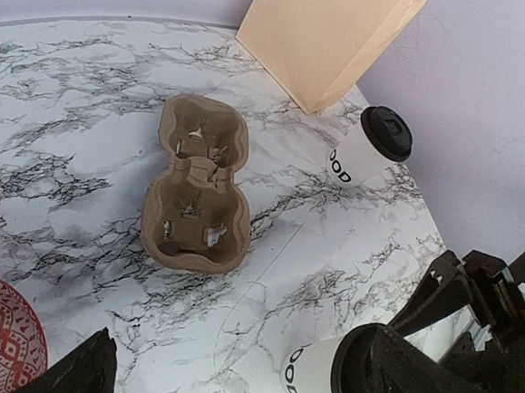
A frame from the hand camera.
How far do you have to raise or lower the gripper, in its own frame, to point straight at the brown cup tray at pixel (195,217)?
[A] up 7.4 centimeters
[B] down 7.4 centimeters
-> B
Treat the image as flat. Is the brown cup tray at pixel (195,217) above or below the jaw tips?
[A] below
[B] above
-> B
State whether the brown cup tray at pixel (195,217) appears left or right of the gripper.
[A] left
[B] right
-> A
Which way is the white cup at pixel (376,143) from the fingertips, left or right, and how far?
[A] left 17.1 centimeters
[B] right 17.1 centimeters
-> B
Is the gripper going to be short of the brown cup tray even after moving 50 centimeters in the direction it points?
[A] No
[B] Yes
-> A
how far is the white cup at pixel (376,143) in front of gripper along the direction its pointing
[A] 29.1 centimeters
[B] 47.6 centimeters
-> A
